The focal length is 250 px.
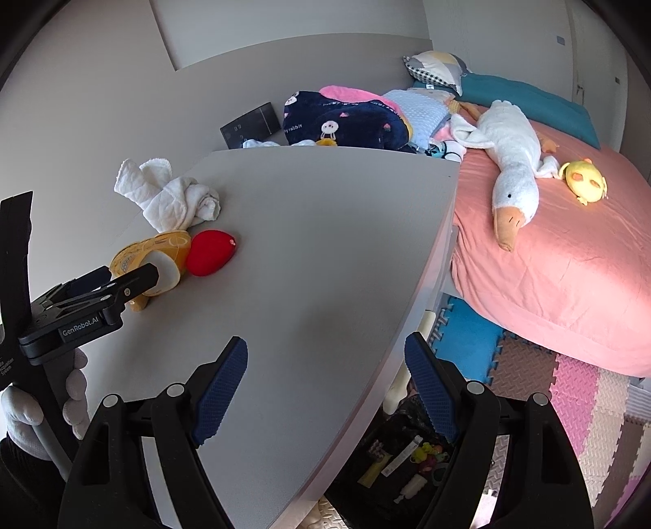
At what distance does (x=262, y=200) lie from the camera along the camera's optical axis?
0.853 feet

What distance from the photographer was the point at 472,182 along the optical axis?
612mm

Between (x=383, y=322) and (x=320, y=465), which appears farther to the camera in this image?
(x=383, y=322)

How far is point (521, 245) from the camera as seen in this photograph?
501mm

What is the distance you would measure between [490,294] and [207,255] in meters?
0.775

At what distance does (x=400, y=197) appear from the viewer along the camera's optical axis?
0.699 feet

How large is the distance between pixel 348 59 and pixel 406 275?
0.991 metres

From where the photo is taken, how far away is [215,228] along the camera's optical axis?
251 millimetres

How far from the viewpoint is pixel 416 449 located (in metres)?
0.586

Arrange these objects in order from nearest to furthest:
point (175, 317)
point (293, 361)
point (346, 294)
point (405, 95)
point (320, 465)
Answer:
point (320, 465), point (293, 361), point (346, 294), point (175, 317), point (405, 95)

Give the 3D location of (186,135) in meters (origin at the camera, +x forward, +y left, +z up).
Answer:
(0.401, 0.288, 0.287)

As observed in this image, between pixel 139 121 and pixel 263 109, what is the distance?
0.320 metres

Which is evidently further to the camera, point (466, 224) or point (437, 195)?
point (466, 224)

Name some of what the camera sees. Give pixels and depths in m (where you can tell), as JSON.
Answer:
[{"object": "black trash bag", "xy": [407, 468], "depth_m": 0.553}, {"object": "pink bed", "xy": [570, 265]}, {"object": "white goose plush", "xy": [513, 151], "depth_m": 0.546}, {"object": "yellow plush", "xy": [586, 181]}]

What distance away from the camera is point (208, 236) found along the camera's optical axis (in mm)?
204

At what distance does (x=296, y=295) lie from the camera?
17.2 cm

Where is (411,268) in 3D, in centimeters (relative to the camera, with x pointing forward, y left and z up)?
(16.4, -5.8, 0.4)

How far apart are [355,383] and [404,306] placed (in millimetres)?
56
